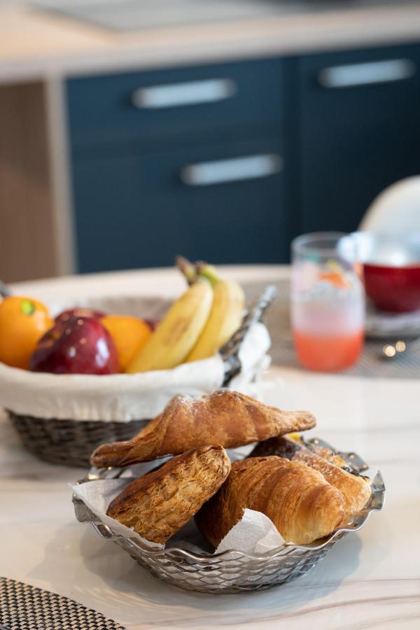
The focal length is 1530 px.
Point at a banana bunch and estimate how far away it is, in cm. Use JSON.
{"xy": [194, 321], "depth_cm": 138.9}
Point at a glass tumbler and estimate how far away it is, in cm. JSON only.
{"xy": [326, 301], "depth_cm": 160.6}
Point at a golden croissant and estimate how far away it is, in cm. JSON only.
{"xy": [204, 428], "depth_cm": 117.1}
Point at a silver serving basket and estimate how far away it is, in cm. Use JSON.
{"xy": [232, 560], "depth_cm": 109.2}
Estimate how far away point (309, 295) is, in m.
1.61
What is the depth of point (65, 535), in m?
1.25
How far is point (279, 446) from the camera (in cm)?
121.1
